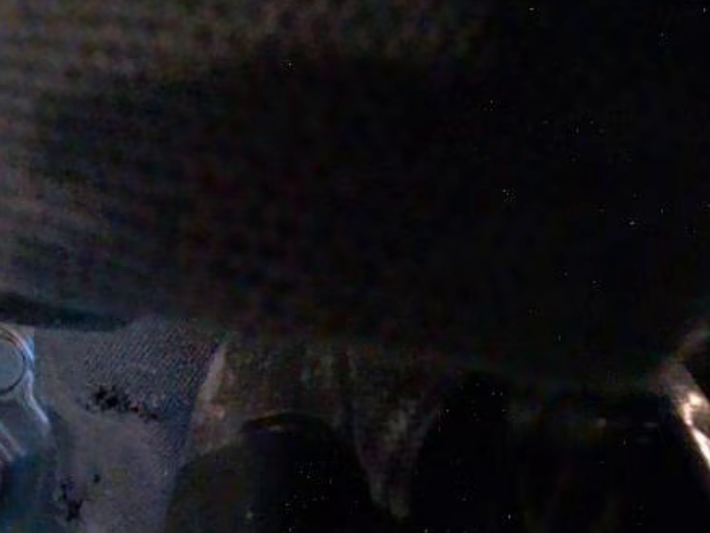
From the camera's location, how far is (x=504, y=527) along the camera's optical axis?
0.07 metres

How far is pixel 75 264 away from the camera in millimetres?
54

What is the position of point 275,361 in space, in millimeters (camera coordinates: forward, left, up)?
(65, 8, -9)

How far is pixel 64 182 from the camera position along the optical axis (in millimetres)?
53

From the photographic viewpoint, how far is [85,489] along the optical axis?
102 millimetres

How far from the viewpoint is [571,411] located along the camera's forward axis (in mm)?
63

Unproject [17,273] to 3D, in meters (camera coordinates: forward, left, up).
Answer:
(0.055, 0.029, -0.001)

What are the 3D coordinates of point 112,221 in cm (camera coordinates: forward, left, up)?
(5.3, 2.0, 0.4)

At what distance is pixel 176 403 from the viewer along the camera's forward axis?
96 millimetres

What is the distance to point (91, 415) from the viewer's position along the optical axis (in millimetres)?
101

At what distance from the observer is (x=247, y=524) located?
56 millimetres

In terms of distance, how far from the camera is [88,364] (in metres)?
0.10
